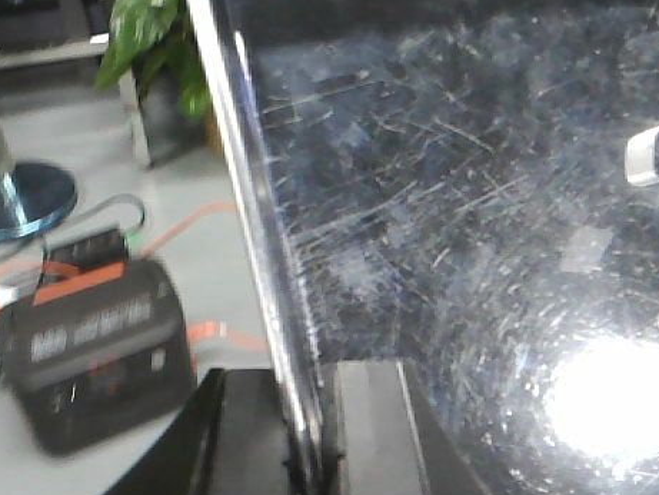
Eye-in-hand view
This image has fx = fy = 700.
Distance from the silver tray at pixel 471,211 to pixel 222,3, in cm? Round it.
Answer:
about 8 cm
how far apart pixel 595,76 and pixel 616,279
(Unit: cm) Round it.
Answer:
about 6 cm
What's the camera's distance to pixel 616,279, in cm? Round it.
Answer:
about 18 cm
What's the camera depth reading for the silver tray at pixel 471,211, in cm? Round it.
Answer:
about 18 cm
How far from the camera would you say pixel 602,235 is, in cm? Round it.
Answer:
about 19 cm
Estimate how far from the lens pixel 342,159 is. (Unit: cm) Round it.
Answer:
about 18 cm
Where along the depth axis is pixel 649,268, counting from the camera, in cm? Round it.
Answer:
about 19 cm
